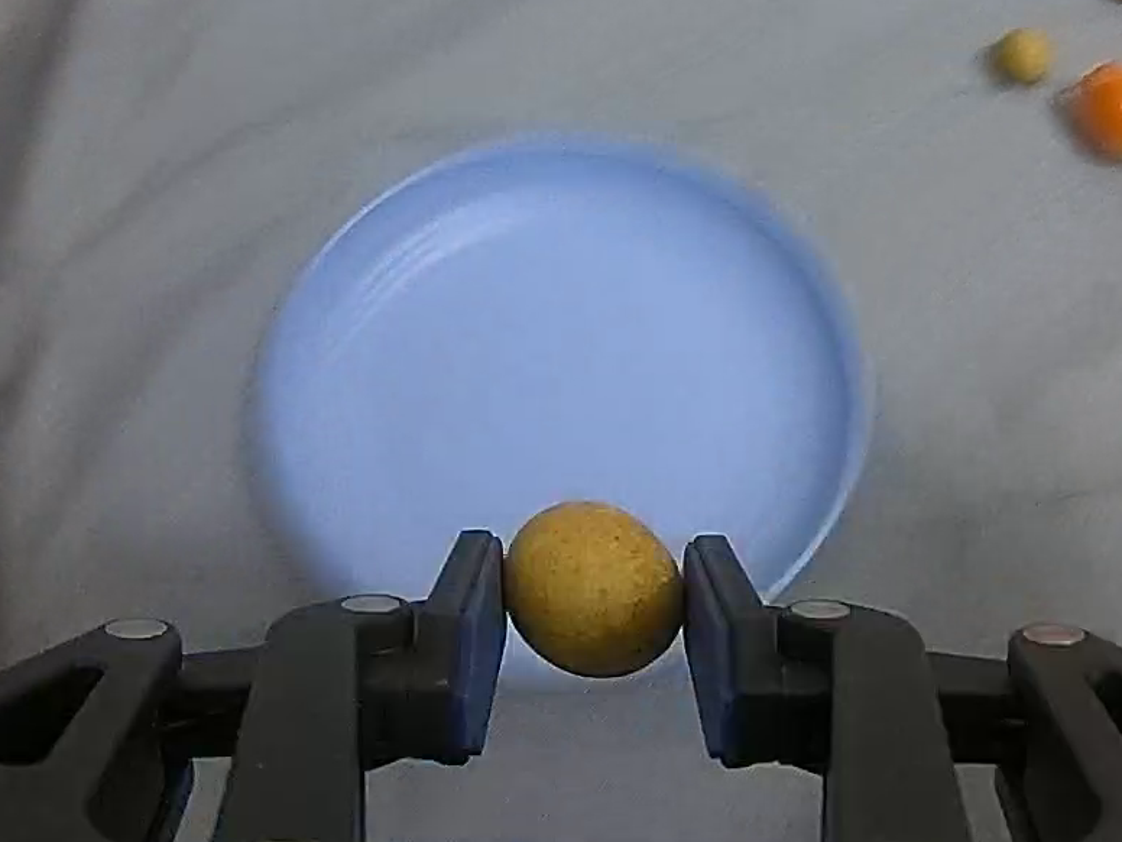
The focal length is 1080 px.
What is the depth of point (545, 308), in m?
0.388
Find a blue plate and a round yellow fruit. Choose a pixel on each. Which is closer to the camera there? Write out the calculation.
Blue plate: pixel (545, 321), depth ≈ 38.6 cm
Round yellow fruit: pixel (594, 589), depth ≈ 13.3 cm
Compare the depths: 13.3 < 38.6
Closer to the camera: round yellow fruit
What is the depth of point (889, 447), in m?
0.357
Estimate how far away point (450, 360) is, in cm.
37.7
